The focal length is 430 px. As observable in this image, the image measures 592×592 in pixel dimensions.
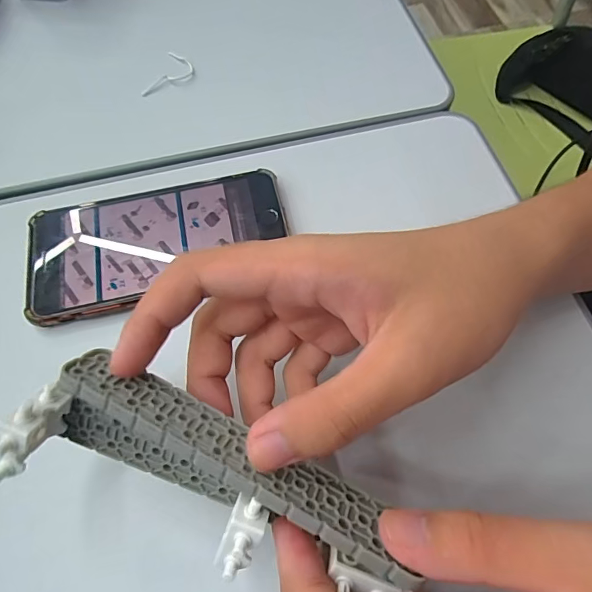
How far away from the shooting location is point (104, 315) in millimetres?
251

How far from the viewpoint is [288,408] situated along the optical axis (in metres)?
0.152

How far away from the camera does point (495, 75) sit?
724mm

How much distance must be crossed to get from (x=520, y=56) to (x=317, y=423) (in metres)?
0.793

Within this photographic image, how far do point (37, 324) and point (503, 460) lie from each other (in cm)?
26.2

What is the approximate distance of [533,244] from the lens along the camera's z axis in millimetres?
177

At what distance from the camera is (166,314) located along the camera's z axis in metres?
0.165

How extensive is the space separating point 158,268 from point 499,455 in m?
0.215

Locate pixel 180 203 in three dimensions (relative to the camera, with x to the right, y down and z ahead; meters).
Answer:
(-0.074, -0.059, 0.274)

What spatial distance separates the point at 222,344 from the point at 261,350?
19 millimetres

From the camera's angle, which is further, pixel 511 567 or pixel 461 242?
pixel 461 242

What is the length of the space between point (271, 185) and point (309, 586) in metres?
0.218

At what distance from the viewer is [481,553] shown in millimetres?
136

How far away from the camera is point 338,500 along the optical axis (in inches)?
6.17

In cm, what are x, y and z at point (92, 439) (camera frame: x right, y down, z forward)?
(-8.6, 6.0, 18.0)

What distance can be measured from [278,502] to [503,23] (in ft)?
5.486

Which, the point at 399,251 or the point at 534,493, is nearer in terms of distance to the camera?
the point at 399,251

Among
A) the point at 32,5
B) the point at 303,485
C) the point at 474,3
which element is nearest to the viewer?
the point at 303,485

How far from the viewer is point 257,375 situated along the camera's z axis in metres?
0.198

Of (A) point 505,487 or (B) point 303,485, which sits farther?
(A) point 505,487

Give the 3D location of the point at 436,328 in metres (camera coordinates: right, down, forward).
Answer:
(0.049, 0.011, 0.149)

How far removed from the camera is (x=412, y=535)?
0.467 ft

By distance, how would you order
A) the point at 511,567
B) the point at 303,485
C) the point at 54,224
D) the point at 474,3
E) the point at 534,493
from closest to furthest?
1. the point at 511,567
2. the point at 303,485
3. the point at 534,493
4. the point at 54,224
5. the point at 474,3
